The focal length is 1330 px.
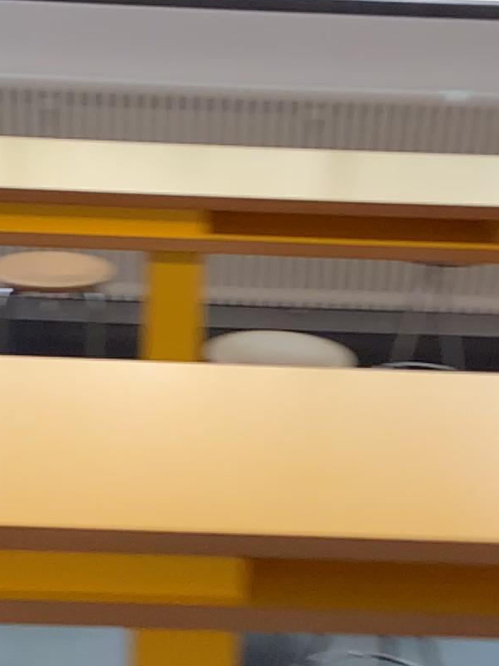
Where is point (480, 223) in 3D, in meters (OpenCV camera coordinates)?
(0.48, -0.23, 2.86)

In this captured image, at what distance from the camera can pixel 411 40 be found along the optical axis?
177 inches

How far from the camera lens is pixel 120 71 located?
14.4ft

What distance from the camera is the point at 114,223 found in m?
2.85

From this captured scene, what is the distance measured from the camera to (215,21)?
4.49 meters

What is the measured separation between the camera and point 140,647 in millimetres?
1436

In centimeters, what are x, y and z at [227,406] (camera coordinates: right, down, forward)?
(-3, 9, 167)

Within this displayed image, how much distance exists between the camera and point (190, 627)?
1398mm

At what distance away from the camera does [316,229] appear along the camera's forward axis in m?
2.82

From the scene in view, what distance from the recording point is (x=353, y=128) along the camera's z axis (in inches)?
168

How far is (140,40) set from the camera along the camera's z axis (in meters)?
4.44

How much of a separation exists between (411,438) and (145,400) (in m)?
0.33

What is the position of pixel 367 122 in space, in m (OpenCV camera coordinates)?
(0.37, -0.66, 4.30)
